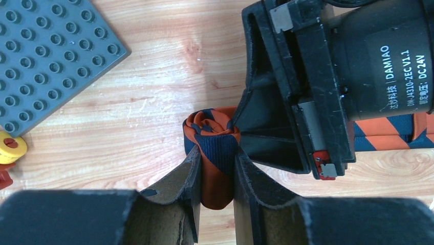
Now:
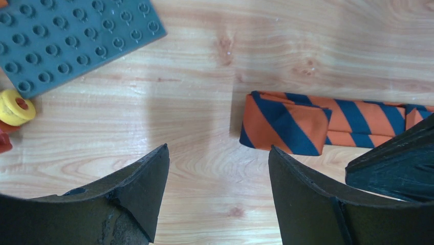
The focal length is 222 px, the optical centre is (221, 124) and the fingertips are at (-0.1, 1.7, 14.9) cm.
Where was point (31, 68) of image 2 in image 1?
[12, 109]
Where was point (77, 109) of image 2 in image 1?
[63, 140]
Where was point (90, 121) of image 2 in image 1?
[76, 149]
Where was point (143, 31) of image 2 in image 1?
[104, 56]
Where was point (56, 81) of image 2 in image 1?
[36, 118]
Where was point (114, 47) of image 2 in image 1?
[80, 77]
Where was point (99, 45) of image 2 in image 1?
[65, 78]
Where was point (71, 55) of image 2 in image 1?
[43, 91]
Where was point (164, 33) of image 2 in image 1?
[125, 53]
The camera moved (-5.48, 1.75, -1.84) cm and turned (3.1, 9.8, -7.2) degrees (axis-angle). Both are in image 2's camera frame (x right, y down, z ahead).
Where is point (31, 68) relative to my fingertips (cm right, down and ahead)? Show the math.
Same point in image 1: (12, 109)
Lens distortion: small
Without the rotation = (12, 109) rotated by (-3.1, -9.8, 7.2) degrees = (-69, 85)
Disparity in x = -69 - 31 = -100 px
Pixels from centre = -69 - 221 = -290 px
Depth = (focal length * move right - pixels from centre * move ahead) / disparity = (222 * (-5.48) - (-290) * (-1.84)) / (-100) = (-1216.56 - 533.6) / (-100) = -1750.16 / (-100) = 17.5 cm
Right of the camera = (x - centre x) * depth / focal length = (31 - 221) * 17.5 / 222 = -15.0 cm
Down from the camera = (y - centre y) * depth / focal length = (68 - 124) * 17.5 / 222 = -4.4 cm
Offset = (right, down, depth) - fingertips = (-15.0, -4.4, 17.5) - (-0.1, 1.7, 14.9) = (-14.9, -6.1, 2.6) cm
Is that point where the fingertips would close? no
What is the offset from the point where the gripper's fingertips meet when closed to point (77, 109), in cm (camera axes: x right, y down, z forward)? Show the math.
Same point in image 1: (63, 140)
Lens distortion: small
Without the rotation = (63, 140) rotated by (-3.1, -9.8, 7.2) degrees = (-5, 130)
Disparity in x = -5 - 77 = -82 px
Pixels from centre = -5 - 221 = -226 px
Depth = (focal length * move right - pixels from centre * move ahead) / disparity = (222 * (-5.48) - (-226) * (-1.84)) / (-82) = (-1216.56 - 415.84) / (-82) = -1632.4 / (-82) = 19.9 cm
Right of the camera = (x - centre x) * depth / focal length = (77 - 221) * 19.9 / 222 = -12.9 cm
Down from the camera = (y - centre y) * depth / focal length = (109 - 124) * 19.9 / 222 = -1.3 cm
Offset = (right, down, depth) - fingertips = (-12.9, -1.3, 19.9) - (-0.1, 1.7, 14.9) = (-12.8, -3.0, 5.0) cm
Is that point where the fingertips would close? no
